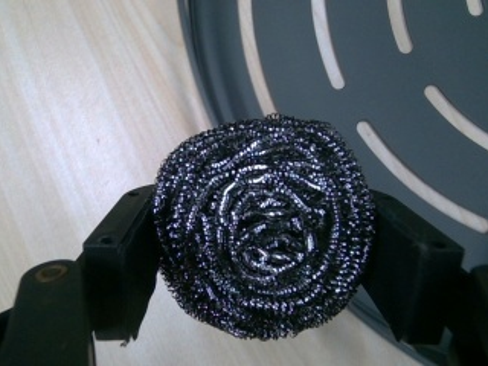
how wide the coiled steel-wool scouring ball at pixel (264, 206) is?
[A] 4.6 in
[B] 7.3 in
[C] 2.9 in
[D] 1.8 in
D
